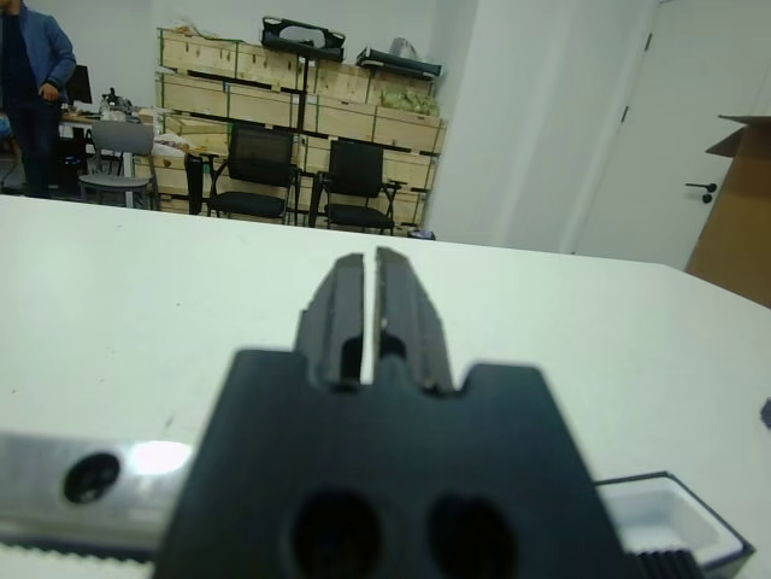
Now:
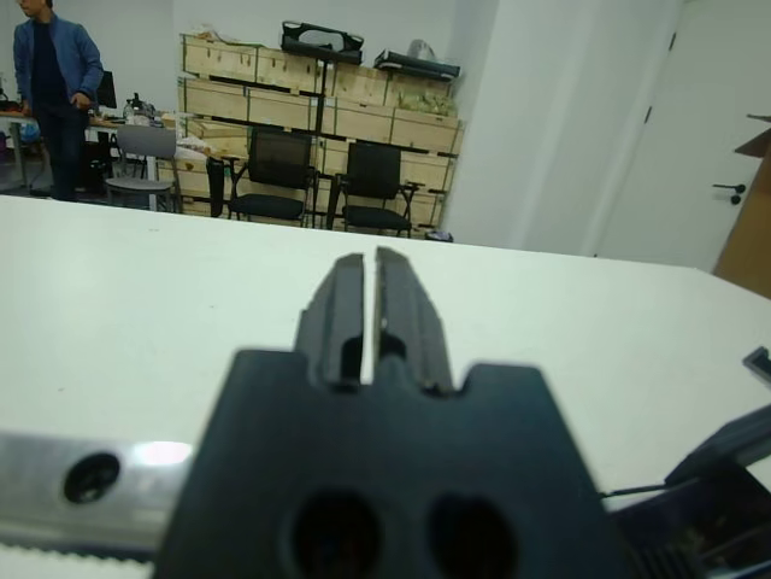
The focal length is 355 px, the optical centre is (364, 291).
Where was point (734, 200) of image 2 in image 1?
[705, 199]
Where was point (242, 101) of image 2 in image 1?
[222, 97]
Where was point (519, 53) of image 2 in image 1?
[499, 54]
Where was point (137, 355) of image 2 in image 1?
[96, 355]
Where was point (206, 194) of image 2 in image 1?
[184, 192]
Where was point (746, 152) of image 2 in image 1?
[717, 152]
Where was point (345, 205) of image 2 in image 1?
[327, 203]
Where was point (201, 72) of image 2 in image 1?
[179, 67]
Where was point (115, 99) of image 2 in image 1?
[90, 94]
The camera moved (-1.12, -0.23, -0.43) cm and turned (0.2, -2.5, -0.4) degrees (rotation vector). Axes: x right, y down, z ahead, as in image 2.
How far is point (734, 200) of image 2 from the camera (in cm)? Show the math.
Same point in image 1: (705, 199)
Lens distortion: too large to triangulate
Estimated depth ~ 170.9 cm
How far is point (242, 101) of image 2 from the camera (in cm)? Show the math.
Same point in image 1: (222, 97)
Lens distortion: small
With the camera's turn undone = (222, 97) rotated by (-0.2, 2.5, 0.4) degrees = (241, 101)
Parallax in x = 241 - 242 = -1 px, too small to triangulate
Estimated depth ~ 245.1 cm
